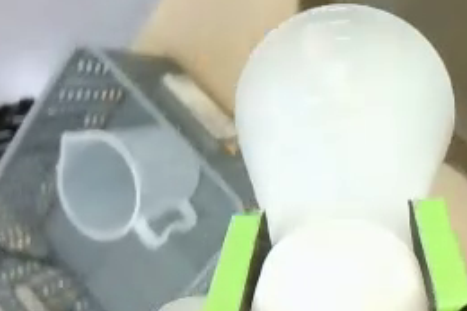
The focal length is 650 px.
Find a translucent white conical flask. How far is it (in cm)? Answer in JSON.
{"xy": [343, 101], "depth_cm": 18.7}
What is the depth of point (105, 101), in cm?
65.7
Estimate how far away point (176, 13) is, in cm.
66.3
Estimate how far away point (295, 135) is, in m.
0.18
